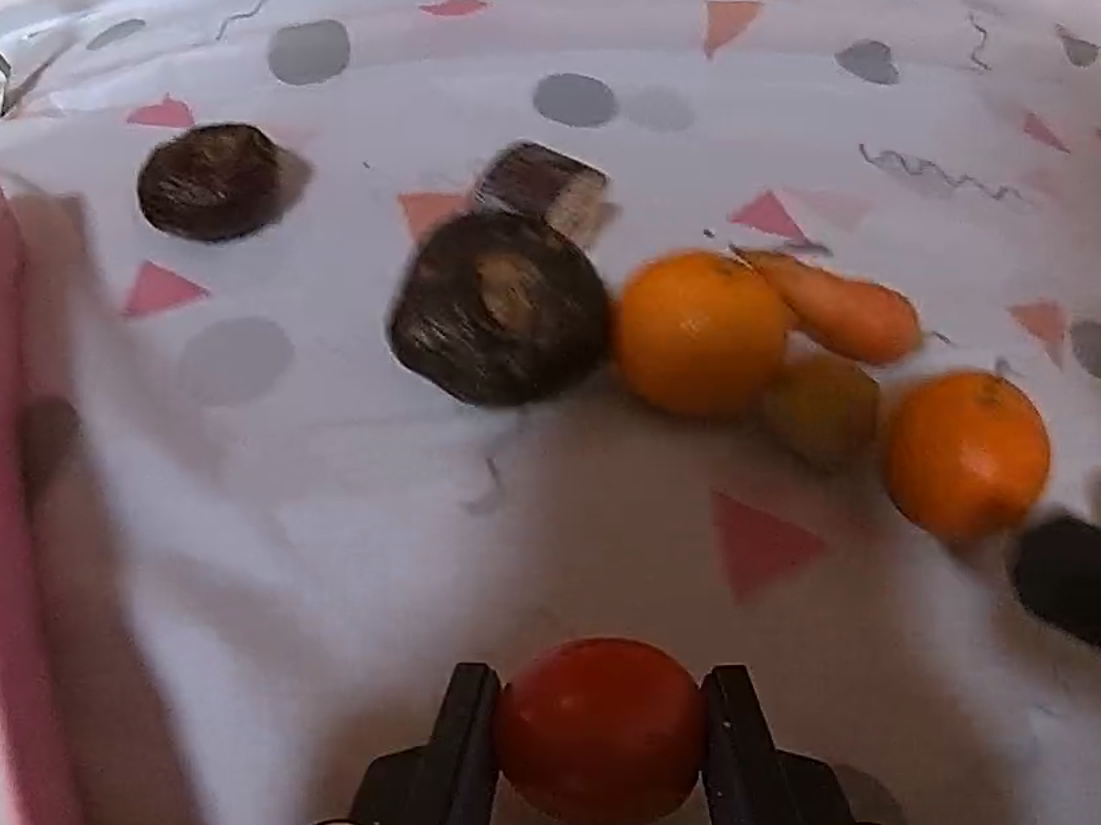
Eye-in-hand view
Input: If the lens is focused on the carrot seen at <851, 308>, should I tell the photographer to turn the focus nearer or farther to sharpen the red tomato seen at <599, 741>? Return JSON.
Output: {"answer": "nearer"}
Input: Which direction, left or right as seen by the camera, moves the small brownish fruit seen at <819, 409> horizontally farther from the red tomato seen at <599, 741>? Return JSON.
Output: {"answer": "right"}
Input: If the photo were a map with north at the top, would the carrot seen at <851, 308> be south of the red tomato seen at <599, 741>? Return JSON.
Output: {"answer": "no"}
Input: Which way in the image should the red tomato seen at <599, 741> be dragged so it ends up nearer the carrot seen at <851, 308>, left or right? Return JSON.
Output: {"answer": "right"}
Input: After a horizontal flip (left swapped with right), which half of the image would the carrot seen at <851, 308> be in, right or left? Return JSON.
Output: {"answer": "left"}
